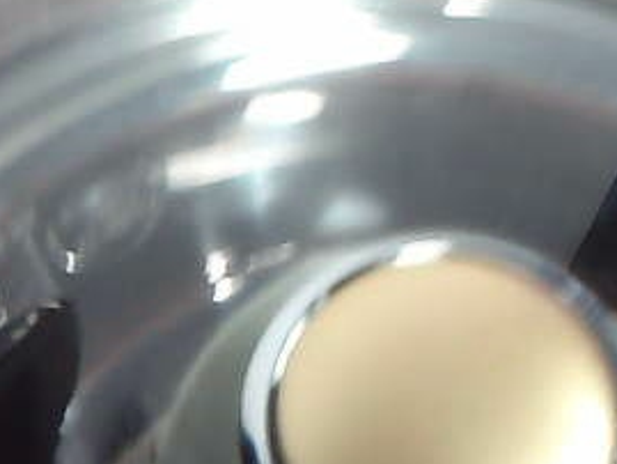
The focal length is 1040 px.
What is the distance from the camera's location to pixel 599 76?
8.95 inches

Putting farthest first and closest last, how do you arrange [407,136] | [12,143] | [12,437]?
[407,136], [12,143], [12,437]

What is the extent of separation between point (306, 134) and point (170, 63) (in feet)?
0.111

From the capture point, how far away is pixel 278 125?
23.2cm

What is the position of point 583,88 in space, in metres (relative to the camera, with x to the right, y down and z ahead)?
(0.062, -0.032, 0.228)

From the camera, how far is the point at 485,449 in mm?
121

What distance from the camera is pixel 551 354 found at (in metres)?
0.127

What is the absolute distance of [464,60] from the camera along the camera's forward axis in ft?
0.758

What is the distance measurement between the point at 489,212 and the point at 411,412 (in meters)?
0.123

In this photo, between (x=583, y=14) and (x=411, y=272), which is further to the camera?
(x=583, y=14)

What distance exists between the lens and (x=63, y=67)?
0.219m

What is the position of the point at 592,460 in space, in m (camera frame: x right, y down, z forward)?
(0.032, 0.026, 0.120)

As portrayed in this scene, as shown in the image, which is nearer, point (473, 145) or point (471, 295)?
point (471, 295)

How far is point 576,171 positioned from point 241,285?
0.082 meters

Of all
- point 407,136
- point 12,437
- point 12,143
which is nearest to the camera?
point 12,437

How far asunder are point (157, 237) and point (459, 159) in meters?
0.070

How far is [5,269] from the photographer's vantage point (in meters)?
0.220

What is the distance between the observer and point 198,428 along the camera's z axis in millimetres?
138

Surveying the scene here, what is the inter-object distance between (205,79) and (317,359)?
0.109m

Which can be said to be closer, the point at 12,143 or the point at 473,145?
the point at 12,143

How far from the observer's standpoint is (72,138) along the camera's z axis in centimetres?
21.7

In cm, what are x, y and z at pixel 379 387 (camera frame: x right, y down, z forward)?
(0.9, 1.8, 12.6)
